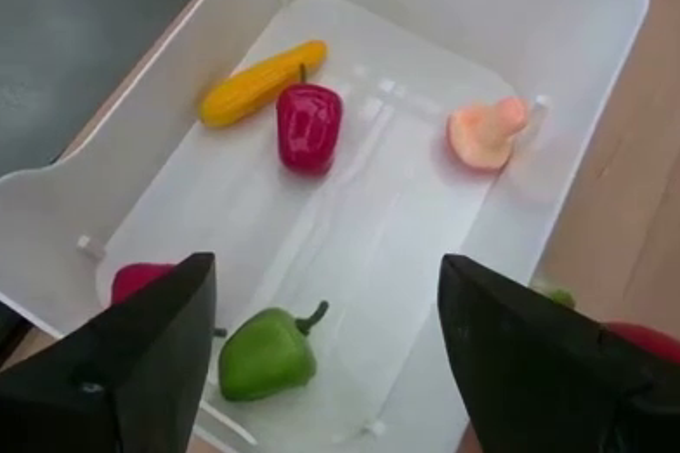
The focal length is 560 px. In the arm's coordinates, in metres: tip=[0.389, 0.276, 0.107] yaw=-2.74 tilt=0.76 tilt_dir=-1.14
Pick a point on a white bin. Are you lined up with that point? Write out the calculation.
White bin: at (590, 51)
Going straight down, the gripper lands at: (319, 348)
Offset right in the picture ≈ 0.097 m
Offset up in the picture ≈ 0.093 m
Picture right, in the arm's axes = (cos(yaw), sin(yaw)) = (cos(-2.74), sin(-2.74)) = (-0.920, -0.391)
Picture up, in the arm's axes = (-sin(yaw), cos(yaw)) = (0.391, -0.920)
Move = offset right × picture right + offset up × picture up = 0.097 × (-0.920, -0.391) + 0.093 × (0.391, -0.920) = (-0.053, -0.123) m
Target = tip + move = (0.389, 0.276) + (-0.053, -0.123) = (0.336, 0.153) m
Length of the move = √((-0.053)² + (-0.123)²) = 0.134 m
Lined up (within 0.02 m)? 0.134 ≥ 0.02, so no
